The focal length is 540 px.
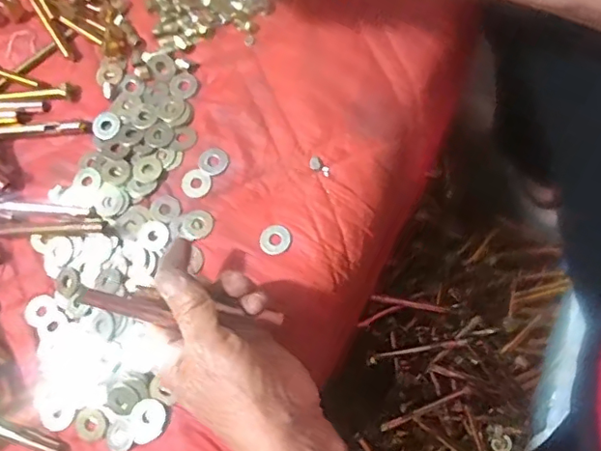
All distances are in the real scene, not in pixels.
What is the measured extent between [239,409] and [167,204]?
18.8cm

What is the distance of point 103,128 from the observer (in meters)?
0.436

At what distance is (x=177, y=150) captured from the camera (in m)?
0.423

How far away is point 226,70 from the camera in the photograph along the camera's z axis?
442mm

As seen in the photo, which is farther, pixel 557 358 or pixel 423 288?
pixel 423 288

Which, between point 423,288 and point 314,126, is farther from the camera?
point 423,288

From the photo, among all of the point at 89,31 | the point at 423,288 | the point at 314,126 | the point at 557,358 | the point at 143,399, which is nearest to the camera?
the point at 143,399

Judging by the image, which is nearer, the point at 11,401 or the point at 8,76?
the point at 11,401

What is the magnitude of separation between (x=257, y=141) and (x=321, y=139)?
0.159 feet

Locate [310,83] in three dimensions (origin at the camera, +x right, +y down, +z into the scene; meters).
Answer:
(0.009, -0.107, 0.415)

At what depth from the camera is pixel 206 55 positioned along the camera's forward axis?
44.9cm

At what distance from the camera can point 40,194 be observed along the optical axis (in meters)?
0.423

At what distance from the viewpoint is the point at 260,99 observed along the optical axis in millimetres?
424

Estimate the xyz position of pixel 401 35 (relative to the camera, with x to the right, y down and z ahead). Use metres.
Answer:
(0.080, -0.148, 0.425)

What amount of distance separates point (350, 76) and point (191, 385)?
0.250 metres

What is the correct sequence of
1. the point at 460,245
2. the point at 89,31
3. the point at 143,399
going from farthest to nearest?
the point at 460,245 > the point at 89,31 > the point at 143,399

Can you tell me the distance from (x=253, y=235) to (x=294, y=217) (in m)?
0.032

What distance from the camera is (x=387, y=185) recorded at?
1.330 feet

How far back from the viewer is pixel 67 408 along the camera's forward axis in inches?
14.71

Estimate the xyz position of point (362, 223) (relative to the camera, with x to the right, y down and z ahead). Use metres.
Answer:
(0.046, -0.001, 0.392)

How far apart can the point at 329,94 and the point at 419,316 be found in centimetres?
30.5

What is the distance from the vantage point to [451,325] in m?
0.599

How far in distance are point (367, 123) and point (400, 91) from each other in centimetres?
3.7
